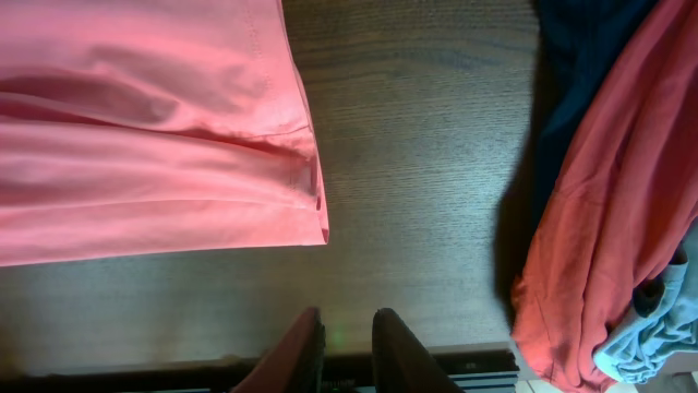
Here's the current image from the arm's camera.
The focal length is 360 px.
Given the pink fabric at (158, 149), is the red garment at (618, 216) left or right of it in the image? Right.
Does the pink fabric at (158, 149) need to move down or up in the image so that it reaches the red garment at (618, 216)? Down.
